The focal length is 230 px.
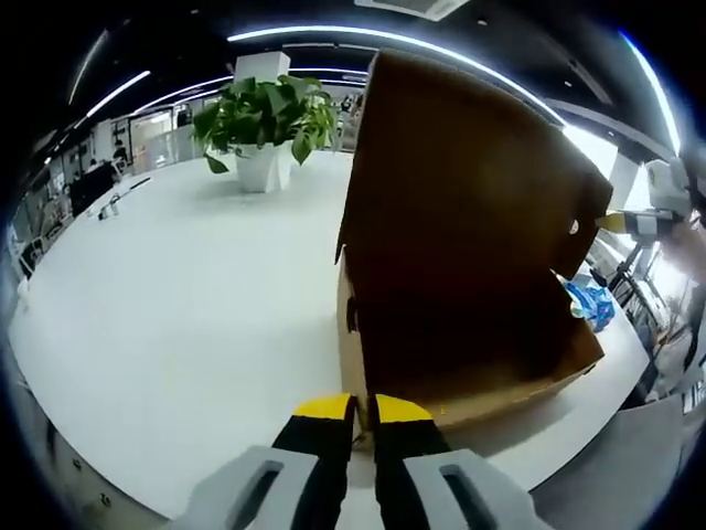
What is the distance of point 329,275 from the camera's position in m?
0.31

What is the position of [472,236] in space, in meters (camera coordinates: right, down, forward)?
(0.104, -0.049, 0.202)

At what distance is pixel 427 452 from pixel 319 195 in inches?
21.10

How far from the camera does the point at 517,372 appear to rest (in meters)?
0.22

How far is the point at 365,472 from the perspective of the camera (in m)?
0.15

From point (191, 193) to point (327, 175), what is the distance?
1.345 ft

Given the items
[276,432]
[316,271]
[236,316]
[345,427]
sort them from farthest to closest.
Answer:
[316,271]
[236,316]
[276,432]
[345,427]

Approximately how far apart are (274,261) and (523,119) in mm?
345

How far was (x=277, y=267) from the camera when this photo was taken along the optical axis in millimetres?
306

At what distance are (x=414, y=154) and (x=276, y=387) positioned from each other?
0.23 m

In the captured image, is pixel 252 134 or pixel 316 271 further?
pixel 252 134

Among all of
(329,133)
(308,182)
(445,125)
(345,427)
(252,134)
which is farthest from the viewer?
(308,182)

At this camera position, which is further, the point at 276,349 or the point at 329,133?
the point at 329,133

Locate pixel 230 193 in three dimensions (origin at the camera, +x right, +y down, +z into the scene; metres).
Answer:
(-0.336, -0.237, 0.478)

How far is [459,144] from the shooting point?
14.3 centimetres

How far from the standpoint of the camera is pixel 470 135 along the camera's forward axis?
0.14 m

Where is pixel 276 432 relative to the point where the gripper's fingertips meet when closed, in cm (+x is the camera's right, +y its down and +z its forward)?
(-7.2, 7.1, 3.5)

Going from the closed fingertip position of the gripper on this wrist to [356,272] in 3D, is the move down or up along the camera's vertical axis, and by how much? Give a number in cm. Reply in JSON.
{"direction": "up", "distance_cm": 6.5}

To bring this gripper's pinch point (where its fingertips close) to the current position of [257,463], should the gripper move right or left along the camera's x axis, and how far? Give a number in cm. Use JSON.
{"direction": "left", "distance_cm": 2.9}

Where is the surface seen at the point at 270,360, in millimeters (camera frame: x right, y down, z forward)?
(-92, 71, 208)

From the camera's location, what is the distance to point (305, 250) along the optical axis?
344 millimetres

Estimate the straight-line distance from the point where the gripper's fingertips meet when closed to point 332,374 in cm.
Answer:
9.5

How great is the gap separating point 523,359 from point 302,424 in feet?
0.93

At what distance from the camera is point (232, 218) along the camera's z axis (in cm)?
39.2

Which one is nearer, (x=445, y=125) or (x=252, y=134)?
(x=445, y=125)

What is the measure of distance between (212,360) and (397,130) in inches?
10.32

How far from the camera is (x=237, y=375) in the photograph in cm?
18.8
